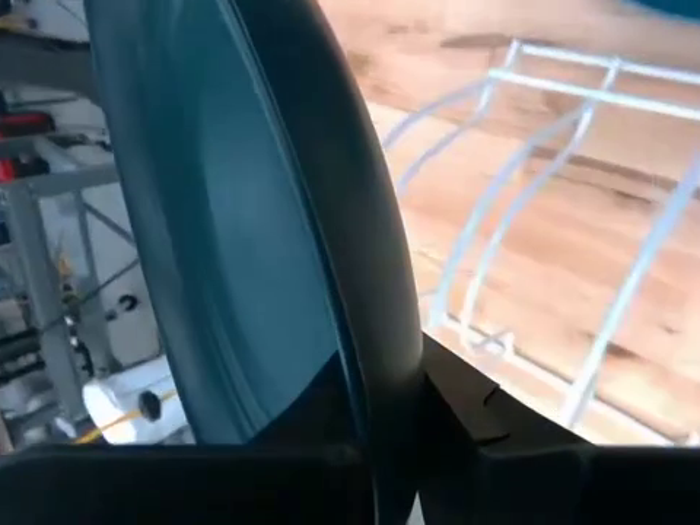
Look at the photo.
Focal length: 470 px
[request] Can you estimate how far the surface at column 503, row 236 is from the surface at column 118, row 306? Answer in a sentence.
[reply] The real-world distance between the surface at column 118, row 306 and the surface at column 503, row 236 is approximately 307.2 centimeters.
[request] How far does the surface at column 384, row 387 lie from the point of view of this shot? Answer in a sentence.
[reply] The surface at column 384, row 387 is at a depth of 7.2 centimeters.
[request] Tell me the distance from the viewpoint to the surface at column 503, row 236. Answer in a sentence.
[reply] Looking through the camera, the surface at column 503, row 236 is about 40.7 centimeters away.
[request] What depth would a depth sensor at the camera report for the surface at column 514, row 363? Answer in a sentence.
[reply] Along the camera's viewing axis, the surface at column 514, row 363 is 43.7 centimeters out.
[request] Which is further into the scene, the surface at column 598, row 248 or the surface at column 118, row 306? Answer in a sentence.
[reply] In terms of distance to the camera, between the surface at column 598, row 248 and the surface at column 118, row 306 the larger belongs to the surface at column 118, row 306.
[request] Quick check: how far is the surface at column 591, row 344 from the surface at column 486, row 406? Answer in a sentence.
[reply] The distance separating the surface at column 591, row 344 and the surface at column 486, row 406 is roughly 36.6 centimeters.
